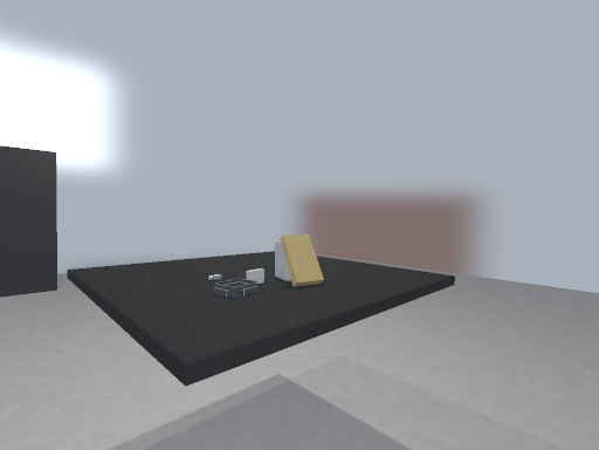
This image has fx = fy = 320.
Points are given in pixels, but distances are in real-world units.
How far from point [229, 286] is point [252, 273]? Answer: roughly 11.9 cm
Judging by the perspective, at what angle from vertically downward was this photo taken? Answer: roughly 88°
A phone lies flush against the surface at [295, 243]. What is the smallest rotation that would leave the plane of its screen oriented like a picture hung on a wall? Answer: roughly 35°
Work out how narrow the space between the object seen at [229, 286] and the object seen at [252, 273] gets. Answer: roughly 2.5 cm
